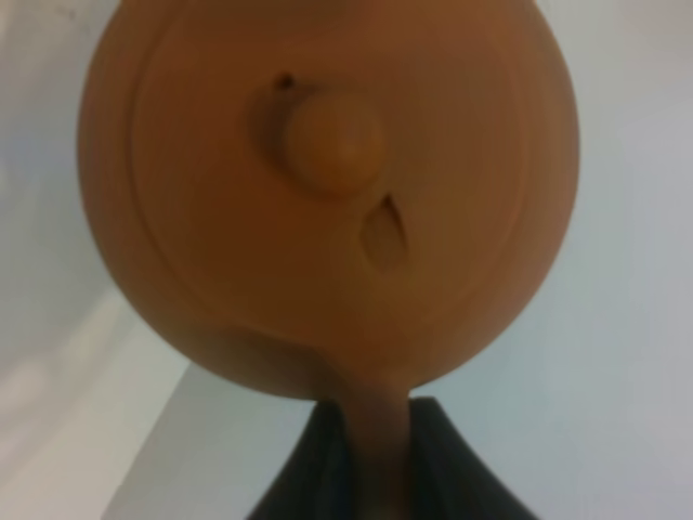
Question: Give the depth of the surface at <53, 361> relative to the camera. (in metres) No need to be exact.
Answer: Depth: 0.24 m.

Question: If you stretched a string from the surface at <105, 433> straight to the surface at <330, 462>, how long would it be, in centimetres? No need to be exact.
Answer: About 24 cm apart.

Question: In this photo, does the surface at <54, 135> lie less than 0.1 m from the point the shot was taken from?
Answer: No

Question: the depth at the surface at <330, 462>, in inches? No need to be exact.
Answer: That's 4 in.

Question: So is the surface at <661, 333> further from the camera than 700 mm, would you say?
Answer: No

